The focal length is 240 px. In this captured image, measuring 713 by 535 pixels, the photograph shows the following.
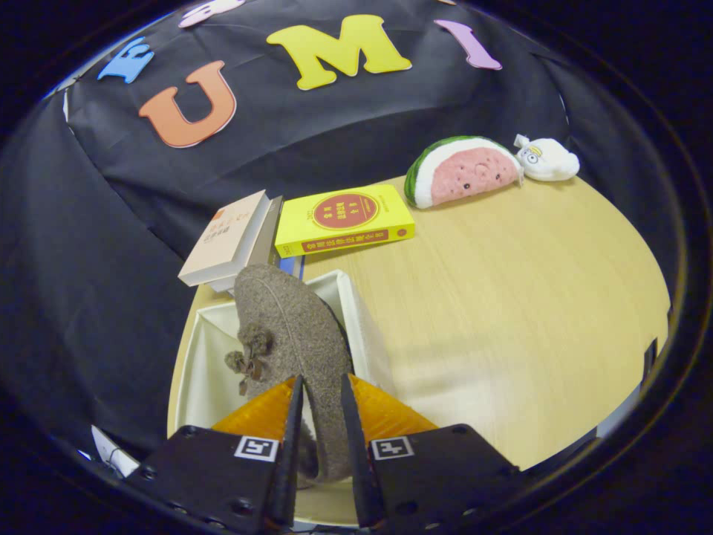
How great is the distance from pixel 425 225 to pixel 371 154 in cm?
37.9

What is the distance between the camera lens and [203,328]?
0.765 feet

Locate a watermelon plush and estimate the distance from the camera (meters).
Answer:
(463, 169), 0.426 meters

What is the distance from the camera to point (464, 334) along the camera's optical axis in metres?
0.296

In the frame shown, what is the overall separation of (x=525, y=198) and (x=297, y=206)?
55.0cm

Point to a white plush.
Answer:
(546, 160)

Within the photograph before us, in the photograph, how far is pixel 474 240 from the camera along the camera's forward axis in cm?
40.6

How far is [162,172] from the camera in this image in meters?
0.542

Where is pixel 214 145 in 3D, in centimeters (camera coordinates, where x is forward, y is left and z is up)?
(54.8, 42.6, 44.3)

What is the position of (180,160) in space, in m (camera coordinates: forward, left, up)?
(0.544, 0.562, 0.411)

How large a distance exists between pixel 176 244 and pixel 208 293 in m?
0.457

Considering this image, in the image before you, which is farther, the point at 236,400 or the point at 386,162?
the point at 386,162

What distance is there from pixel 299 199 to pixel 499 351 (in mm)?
540

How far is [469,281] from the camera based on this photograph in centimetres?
35.2

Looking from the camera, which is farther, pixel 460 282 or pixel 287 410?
pixel 460 282

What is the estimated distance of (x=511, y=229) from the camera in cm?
39.4

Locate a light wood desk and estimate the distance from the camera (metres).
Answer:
(517,312), 0.286 metres

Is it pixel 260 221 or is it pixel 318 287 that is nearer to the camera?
pixel 318 287

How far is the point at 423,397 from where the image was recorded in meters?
0.250

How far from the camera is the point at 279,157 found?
637 millimetres
